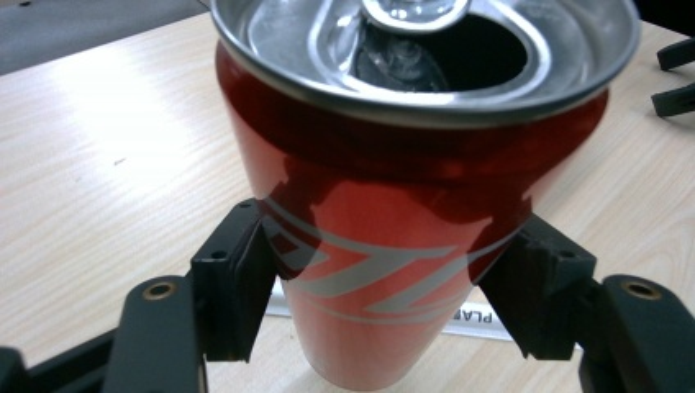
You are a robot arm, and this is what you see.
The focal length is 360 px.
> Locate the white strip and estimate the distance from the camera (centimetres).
(476, 315), 21.1 centimeters
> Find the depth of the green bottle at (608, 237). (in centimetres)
I can't answer that: there isn't a green bottle in the photo.
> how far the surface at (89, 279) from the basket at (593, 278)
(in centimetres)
I can't spot any basket.
